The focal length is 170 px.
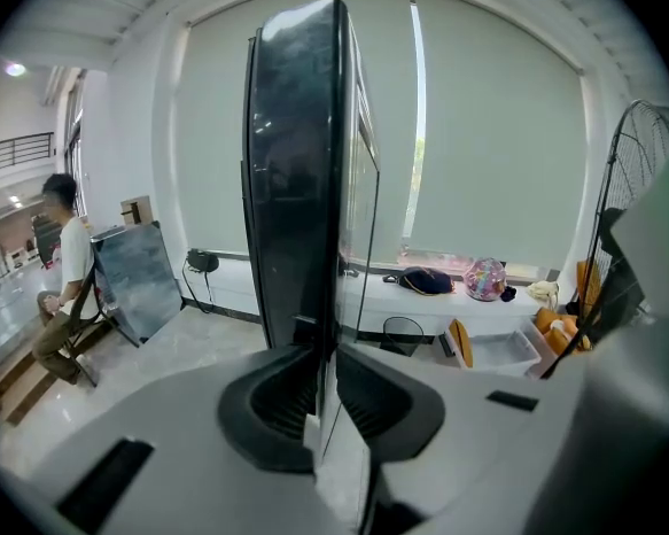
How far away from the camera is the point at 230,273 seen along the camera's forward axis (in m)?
1.16

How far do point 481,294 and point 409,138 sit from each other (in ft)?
3.34

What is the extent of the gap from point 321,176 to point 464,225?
47.21 inches

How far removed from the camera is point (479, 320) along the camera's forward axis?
3.038ft

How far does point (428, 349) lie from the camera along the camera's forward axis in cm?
100.7

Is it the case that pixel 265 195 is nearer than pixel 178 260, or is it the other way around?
pixel 265 195

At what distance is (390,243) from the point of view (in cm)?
104.5

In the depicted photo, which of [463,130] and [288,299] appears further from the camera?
[463,130]

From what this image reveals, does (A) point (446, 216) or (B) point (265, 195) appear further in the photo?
(A) point (446, 216)

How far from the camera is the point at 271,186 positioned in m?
0.09

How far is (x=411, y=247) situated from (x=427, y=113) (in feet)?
2.60

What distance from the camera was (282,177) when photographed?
82mm

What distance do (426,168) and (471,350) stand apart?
1026 millimetres

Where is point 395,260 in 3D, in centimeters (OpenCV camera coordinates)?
(39.6, -4.7, 109.0)

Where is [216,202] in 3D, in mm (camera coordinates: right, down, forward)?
(-839, -460, 1028)

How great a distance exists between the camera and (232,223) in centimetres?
109.0

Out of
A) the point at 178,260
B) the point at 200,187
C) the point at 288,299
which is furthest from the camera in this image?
the point at 178,260

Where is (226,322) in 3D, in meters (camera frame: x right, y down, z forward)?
(-0.843, 0.437, 1.188)

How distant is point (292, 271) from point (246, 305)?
1.24m

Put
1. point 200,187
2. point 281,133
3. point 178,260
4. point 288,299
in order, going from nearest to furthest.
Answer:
point 281,133, point 288,299, point 200,187, point 178,260

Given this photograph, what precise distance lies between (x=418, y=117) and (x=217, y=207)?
139.6 centimetres

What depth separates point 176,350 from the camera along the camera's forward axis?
35.03 inches

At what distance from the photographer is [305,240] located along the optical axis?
92 mm
